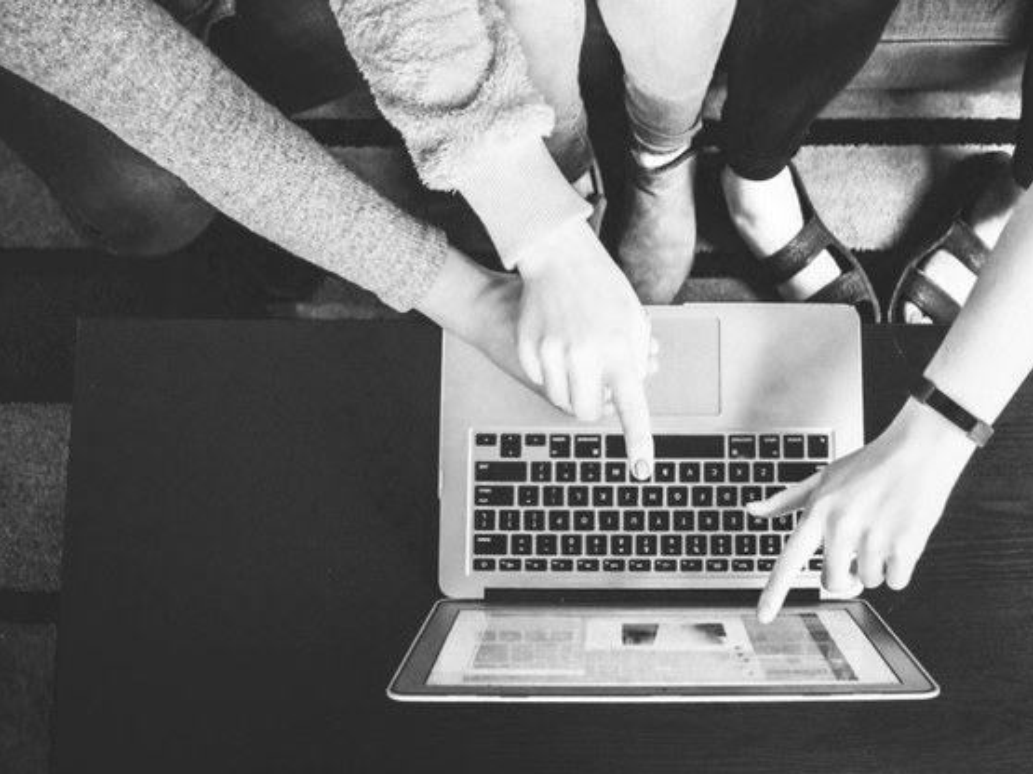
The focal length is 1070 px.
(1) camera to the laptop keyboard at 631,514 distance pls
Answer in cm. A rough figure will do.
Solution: The laptop keyboard at 631,514 sits 77 cm from the camera.
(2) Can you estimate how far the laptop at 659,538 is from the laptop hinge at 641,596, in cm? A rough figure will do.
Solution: The straight-line distance between the laptop hinge at 641,596 and the laptop at 659,538 is 4 cm.
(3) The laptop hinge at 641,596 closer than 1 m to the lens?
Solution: Yes
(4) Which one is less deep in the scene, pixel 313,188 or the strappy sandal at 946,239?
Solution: Of pixel 313,188 and the strappy sandal at 946,239, the shallower in depth is pixel 313,188.
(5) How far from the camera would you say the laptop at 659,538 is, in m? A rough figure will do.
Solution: From the viewpoint of this photo, the laptop at 659,538 is 0.77 m away.
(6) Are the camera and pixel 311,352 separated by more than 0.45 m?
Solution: Yes
